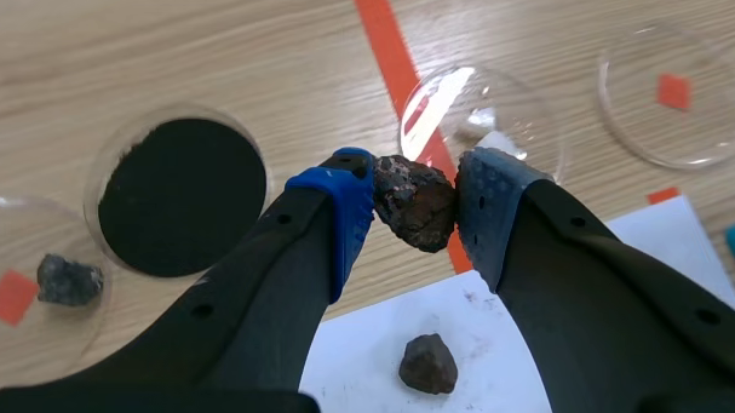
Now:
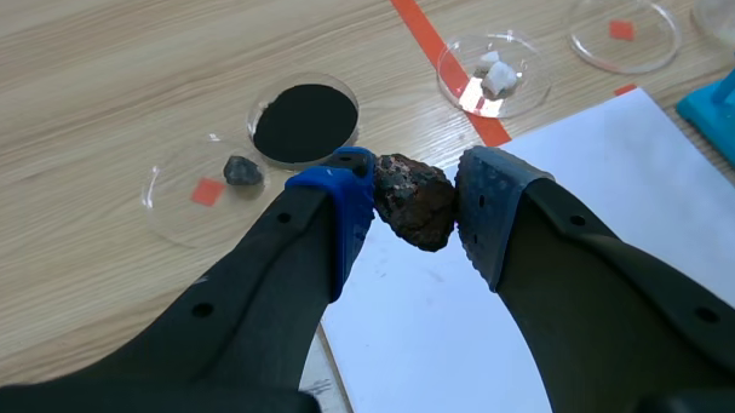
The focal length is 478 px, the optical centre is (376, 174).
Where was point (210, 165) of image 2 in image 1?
[23, 247]
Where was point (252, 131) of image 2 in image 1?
[99, 193]
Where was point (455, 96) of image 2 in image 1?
hidden
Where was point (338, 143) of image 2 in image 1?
[230, 237]
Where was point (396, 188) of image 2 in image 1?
moved
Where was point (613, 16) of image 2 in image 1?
[666, 65]
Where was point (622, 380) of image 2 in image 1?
on the gripper
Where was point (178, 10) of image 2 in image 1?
out of view
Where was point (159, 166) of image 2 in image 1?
out of view
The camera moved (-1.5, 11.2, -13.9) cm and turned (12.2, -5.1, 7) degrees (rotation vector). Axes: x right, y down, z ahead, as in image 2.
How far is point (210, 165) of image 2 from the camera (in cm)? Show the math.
Same point in image 1: (23, 247)
Lens distortion: small
Corrected for the turn = (23, 247) rotated by (-12.2, 5.1, -7) degrees = (82, 390)
Shift in y = 390 - 165 = 225 px
Pixels from centre = 390 - 174 = 216 px
Depth = (focal length × move down - pixels from centre × move ahead) / shift = (478 × 11.2 - 216 × (-13.9)) / 225 = (5353.6 - (-3002.4)) / 225 = 8356 / 225 = 37.1 cm
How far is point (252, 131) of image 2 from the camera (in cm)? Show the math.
Same point in image 1: (99, 193)
Lens distortion: small
Corrected for the turn = (99, 193) rotated by (-12.2, 5.1, -7) degrees = (154, 325)
Shift in y = 325 - 131 = 194 px
Pixels from centre = 325 - 174 = 151 px
Depth = (focal length × move down - pixels from centre × move ahead) / shift = (478 × 11.2 - 151 × (-13.9)) / 194 = (5353.6 - (-2098.9)) / 194 = 7452.5 / 194 = 38.4 cm
